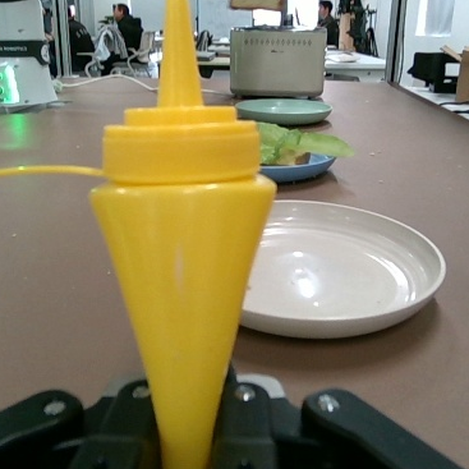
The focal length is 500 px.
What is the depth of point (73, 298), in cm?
34.2
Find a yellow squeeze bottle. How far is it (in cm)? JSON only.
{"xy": [182, 207], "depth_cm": 10.5}
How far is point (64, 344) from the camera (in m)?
0.291
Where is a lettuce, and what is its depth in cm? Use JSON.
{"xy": [280, 143], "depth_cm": 64.2}
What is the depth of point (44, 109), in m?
1.072
